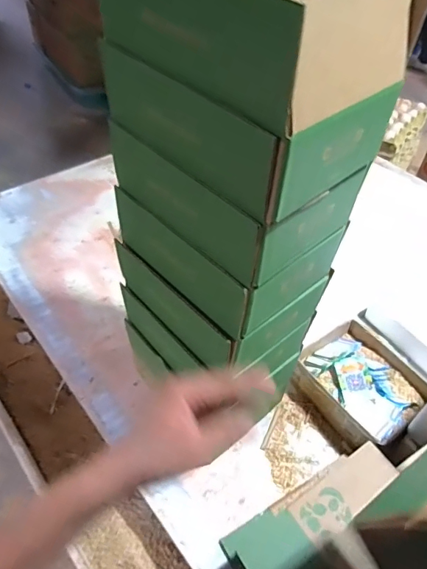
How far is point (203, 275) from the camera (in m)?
0.553
